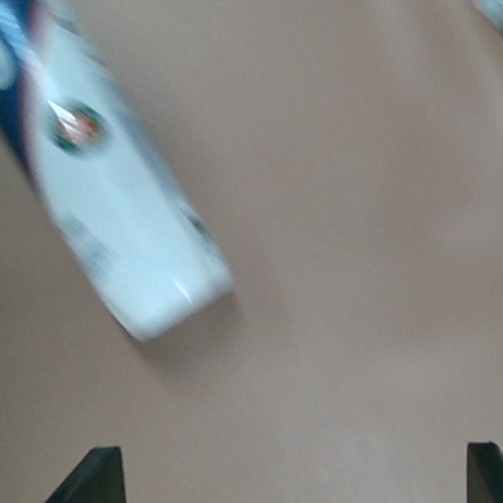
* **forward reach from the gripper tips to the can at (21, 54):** 16.6 centimeters
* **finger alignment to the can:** 15.6 centimeters to the left and 14.2 centimeters up
